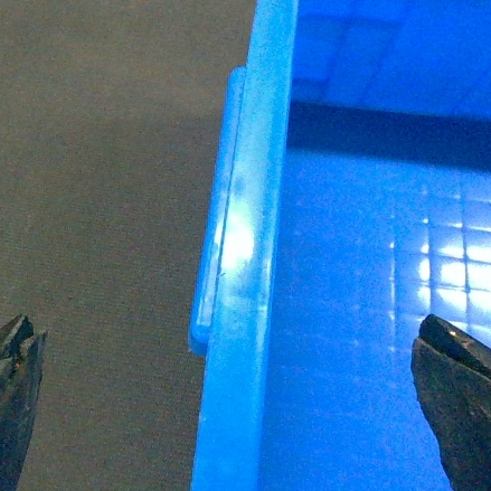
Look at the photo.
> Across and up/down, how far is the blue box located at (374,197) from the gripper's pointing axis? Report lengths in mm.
You'd move 120 mm right and 66 mm down.
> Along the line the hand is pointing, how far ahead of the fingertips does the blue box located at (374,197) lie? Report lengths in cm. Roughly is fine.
About 20 cm.
